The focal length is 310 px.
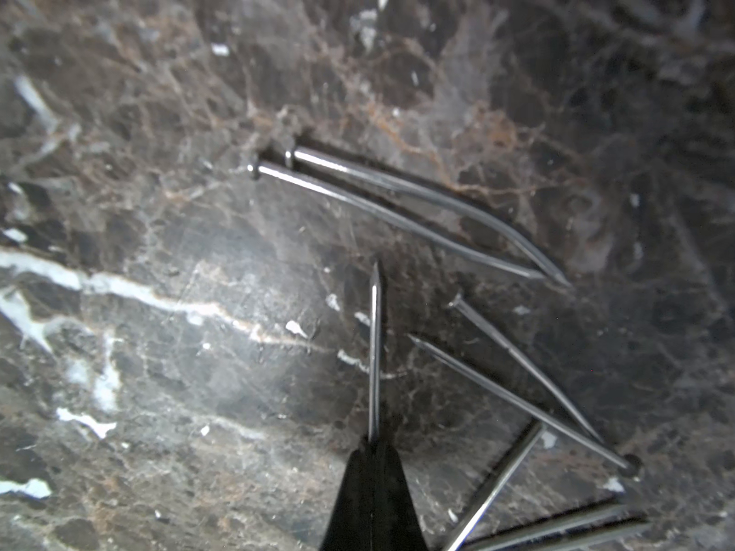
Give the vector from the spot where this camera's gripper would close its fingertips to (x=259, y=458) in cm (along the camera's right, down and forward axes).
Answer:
(-3.6, 0.2, 0.5)

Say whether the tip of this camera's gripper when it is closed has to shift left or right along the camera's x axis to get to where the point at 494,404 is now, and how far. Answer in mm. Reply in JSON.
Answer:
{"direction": "right", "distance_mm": 36}

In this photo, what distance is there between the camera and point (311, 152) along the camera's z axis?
7.2 cm

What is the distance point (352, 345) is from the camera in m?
0.086

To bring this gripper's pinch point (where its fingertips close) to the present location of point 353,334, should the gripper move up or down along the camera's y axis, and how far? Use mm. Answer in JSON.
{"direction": "up", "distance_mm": 37}

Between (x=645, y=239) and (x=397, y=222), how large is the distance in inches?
2.38

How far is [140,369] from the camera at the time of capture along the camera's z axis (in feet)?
0.299

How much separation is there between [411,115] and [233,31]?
1.63 inches

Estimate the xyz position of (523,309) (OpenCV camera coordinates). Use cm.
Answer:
(4.1, 0.8, 8.1)

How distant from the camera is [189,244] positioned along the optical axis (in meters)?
0.080

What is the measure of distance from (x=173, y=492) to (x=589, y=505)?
0.455 feet

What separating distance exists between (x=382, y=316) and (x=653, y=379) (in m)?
0.077

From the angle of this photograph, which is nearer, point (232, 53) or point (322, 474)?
point (232, 53)

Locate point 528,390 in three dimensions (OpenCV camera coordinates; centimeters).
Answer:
(4.6, 3.1, 8.8)

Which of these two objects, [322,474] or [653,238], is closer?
[653,238]

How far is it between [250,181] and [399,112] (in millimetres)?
38

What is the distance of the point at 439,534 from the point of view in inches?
4.10

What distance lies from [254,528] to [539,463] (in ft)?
0.323

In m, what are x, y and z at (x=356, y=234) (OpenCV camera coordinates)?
(-0.003, -0.009, 0.078)

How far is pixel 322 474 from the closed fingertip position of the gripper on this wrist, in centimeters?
1.8

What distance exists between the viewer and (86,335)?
0.089 m

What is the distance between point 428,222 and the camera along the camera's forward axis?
0.076m

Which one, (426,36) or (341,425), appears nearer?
(426,36)

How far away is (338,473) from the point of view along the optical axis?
99 millimetres

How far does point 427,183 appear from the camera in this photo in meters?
0.073
